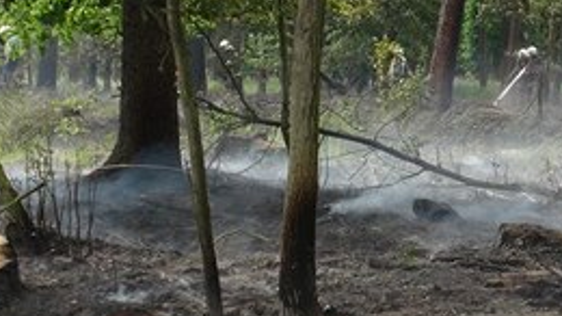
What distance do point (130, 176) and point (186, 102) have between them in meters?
4.29

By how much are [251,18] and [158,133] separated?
1.81 meters

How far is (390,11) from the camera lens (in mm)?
22167

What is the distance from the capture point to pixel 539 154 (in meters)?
12.3

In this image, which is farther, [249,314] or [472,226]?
[472,226]

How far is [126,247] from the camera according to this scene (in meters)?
7.22

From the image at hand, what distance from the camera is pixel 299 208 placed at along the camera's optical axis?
4606mm

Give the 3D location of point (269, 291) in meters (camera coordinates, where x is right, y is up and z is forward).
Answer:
(-0.07, -0.83, 5.96)

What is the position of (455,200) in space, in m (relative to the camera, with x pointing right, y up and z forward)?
(1.76, -0.43, 9.34)

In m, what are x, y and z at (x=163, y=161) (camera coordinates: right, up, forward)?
(-1.08, -0.03, 8.98)

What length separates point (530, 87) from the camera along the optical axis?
2047cm

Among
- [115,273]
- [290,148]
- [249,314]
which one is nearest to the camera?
[290,148]

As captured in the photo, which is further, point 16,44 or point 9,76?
point 9,76

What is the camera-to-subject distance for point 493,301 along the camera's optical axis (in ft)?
18.4

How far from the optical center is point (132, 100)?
8891 mm

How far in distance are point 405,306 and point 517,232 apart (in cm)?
175

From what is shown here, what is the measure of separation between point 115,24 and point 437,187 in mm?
3868

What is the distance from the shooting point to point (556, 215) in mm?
8574

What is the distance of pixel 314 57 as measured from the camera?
4.48 meters

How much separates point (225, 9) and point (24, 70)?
66.4ft

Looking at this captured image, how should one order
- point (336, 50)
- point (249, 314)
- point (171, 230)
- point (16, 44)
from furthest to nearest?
point (336, 50)
point (16, 44)
point (171, 230)
point (249, 314)

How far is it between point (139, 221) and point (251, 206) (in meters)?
1.03

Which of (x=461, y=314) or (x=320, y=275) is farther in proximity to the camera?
(x=320, y=275)
